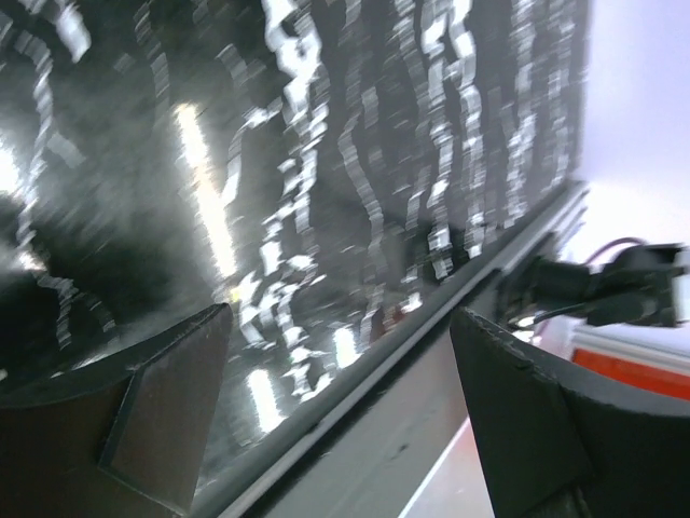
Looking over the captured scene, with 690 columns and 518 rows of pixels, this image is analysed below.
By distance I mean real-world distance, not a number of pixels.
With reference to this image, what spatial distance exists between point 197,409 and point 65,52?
0.11m

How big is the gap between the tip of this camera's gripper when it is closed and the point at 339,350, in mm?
98

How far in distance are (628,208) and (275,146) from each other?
27.94 inches

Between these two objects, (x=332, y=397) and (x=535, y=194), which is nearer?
(x=332, y=397)

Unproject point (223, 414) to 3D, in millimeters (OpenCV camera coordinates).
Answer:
(-54, 67, 186)

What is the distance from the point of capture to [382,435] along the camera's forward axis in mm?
294

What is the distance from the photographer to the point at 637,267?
0.41 m

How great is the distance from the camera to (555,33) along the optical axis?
45.1 centimetres

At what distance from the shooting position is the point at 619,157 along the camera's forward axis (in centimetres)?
66.0

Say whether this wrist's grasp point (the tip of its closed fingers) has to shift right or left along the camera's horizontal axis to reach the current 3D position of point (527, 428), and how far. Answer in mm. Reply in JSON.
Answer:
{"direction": "right", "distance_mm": 40}

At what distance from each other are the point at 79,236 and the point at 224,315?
51 millimetres

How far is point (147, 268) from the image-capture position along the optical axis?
14.8 cm

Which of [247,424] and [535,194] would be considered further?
[535,194]

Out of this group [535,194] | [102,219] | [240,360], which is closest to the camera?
[102,219]

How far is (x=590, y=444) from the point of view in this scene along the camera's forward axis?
6.6 centimetres

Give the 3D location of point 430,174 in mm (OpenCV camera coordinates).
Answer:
(58, -61, 291)

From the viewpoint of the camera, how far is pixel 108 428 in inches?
2.83

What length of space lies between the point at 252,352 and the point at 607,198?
0.72 meters

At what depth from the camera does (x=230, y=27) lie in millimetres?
157

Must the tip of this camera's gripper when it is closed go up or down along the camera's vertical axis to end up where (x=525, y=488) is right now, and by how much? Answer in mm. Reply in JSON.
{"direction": "down", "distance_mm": 29}

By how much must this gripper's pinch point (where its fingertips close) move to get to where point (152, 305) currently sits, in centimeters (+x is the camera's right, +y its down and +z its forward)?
(-6.9, -0.4, 0.3)

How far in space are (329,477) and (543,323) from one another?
0.47 metres

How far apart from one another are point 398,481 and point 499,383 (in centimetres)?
25.9

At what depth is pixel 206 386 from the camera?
0.397ft

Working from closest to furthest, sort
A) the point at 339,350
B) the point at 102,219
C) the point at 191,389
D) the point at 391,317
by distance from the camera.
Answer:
the point at 191,389, the point at 102,219, the point at 339,350, the point at 391,317

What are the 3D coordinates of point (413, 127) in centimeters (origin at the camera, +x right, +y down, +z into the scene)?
(4.2, -8.5, 26.5)
